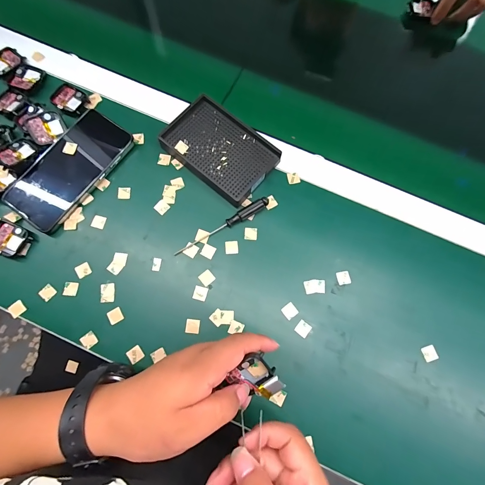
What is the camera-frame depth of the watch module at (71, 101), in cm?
38.4
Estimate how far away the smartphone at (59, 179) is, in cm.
36.0
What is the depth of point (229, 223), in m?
0.343
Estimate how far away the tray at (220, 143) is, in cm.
37.1
